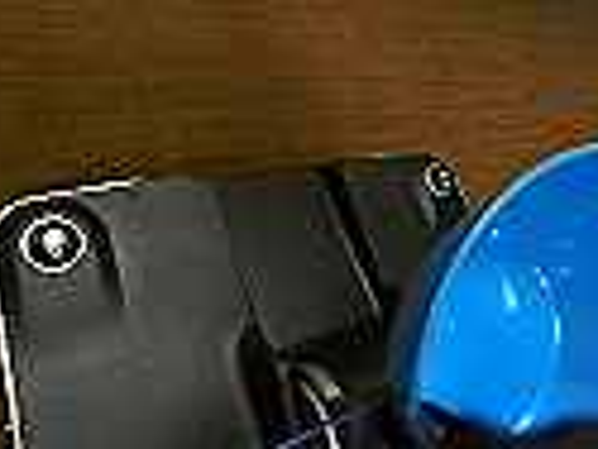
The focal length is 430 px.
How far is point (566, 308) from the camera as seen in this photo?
19.2cm

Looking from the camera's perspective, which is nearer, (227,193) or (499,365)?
(499,365)

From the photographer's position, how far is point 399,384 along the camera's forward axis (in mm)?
144

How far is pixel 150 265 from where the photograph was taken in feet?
1.56

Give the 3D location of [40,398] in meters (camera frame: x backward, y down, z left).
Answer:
(-0.406, 0.158, 0.233)

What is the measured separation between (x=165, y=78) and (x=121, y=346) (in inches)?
21.96

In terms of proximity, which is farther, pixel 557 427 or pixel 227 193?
pixel 227 193

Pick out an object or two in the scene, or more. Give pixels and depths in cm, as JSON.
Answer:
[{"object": "blue bowl", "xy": [581, 298], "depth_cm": 18.9}]

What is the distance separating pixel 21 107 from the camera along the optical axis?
0.73 meters

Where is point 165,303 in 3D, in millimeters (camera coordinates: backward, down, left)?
(-466, 83, 140)

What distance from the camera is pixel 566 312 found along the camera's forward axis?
192mm

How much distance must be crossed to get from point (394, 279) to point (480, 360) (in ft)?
1.36

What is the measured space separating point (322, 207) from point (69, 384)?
37.3 cm

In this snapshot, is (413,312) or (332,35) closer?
(413,312)

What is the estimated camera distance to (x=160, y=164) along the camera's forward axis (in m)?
0.80

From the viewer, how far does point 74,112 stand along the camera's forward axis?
75.6 centimetres

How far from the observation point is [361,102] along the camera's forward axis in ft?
3.08

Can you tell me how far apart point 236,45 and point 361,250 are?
527mm
